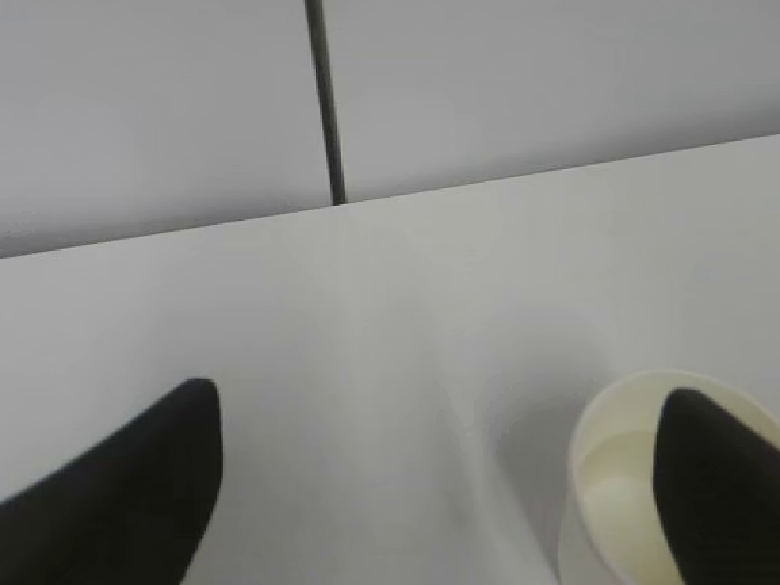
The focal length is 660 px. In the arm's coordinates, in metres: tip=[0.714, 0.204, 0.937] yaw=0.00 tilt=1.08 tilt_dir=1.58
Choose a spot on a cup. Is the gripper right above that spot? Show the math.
Cup: at (615, 435)
Going straight down, the gripper lands: below the image
Error right in the image: about 0.060 m
Error up in the image: about 0.051 m
Image right, in the arm's axes = (cos(yaw), sin(yaw)) = (cos(0.00), sin(0.00)) = (1.000, 0.000)
Image up, in the arm's axes = (-sin(yaw), cos(yaw)) = (0.000, 1.000)
Move = error right * image right + error up * image up = 0.060 * (1.000, 0.000) + 0.051 * (0.000, 1.000) = (0.060, 0.051) m
Target = tip + move = (0.714, 0.204) + (0.060, 0.051) = (0.774, 0.255) m
Length of the move = sqrt(0.060^2 + 0.051^2) = 0.079 m
Lined up (within 0.02 m)? 0.079 >= 0.02, so no
